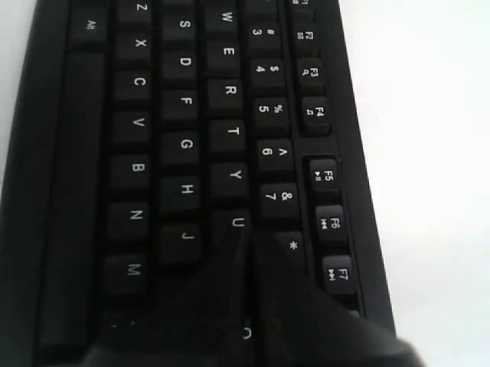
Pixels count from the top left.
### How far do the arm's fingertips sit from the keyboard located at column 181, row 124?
2.6 in

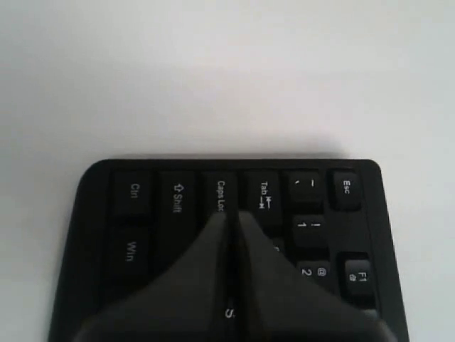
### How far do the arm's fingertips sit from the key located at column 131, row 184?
2.3 in

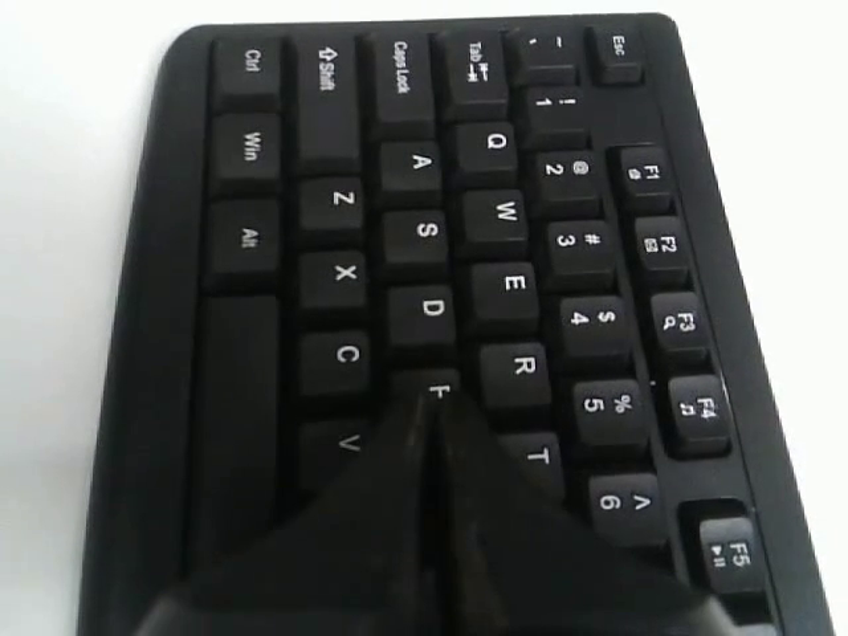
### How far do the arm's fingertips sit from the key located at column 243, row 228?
2.7 in

